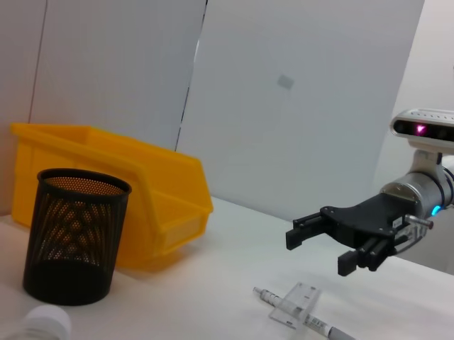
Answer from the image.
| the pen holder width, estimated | 7.7 cm |
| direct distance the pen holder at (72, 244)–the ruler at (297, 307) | 24.0 cm |
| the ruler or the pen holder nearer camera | the pen holder |
